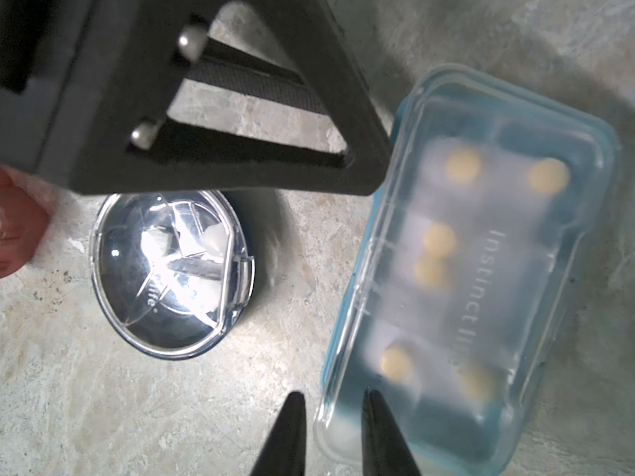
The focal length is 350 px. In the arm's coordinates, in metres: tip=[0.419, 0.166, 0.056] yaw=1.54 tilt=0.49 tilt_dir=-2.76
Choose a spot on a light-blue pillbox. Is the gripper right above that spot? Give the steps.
Light-blue pillbox: at (466, 280)
Spot straight below the gripper: (348, 351)
Gap right in the image ≈ 0.042 m
Gap up in the image ≈ 0.027 m
Image right, in the arm's axes = (cos(yaw), sin(yaw)) = (cos(1.54), sin(1.54)) = (0.031, 1.000)
Image up, in the arm's axes = (-sin(yaw), cos(yaw)) = (-1.000, 0.031)
Move = gap right · image right + gap up · image up = 0.042 · (0.031, 1.000) + 0.027 · (-1.000, 0.031) = (-0.026, 0.043) m
Target = tip + move = (0.419, 0.166) + (-0.026, 0.043) = (0.393, 0.209) m
Distance to move = √((-0.026)² + 0.043²) = 0.050 m
Lined up (within 0.02 m)? 0.050 ≥ 0.02, so no
